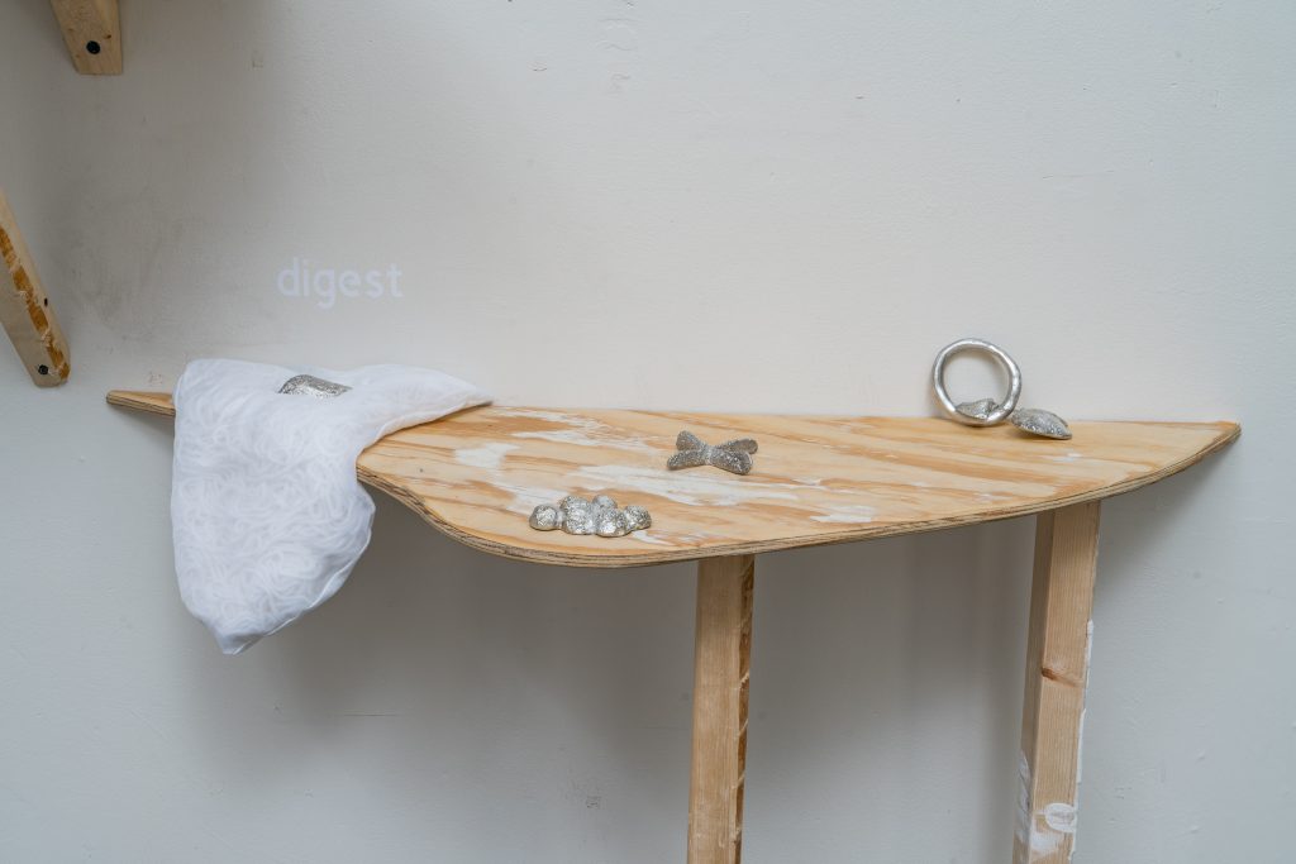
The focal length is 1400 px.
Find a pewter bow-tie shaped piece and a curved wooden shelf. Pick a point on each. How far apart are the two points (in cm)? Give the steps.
Pewter bow-tie shaped piece: pixel (711, 454), depth: about 121.1 cm
Curved wooden shelf: pixel (746, 507), depth: about 110.8 cm
Offset across the image: about 4.6 cm
Depth offset = 121.1 - 110.8 = 10.3 cm
Distance = sqrt(offset across the image^2 + depth offset^2) = sqrt(4.6^2 + 10.3^2) = 11.3 cm
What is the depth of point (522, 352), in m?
1.450
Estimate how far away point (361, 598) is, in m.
1.530
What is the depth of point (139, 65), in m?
1.421
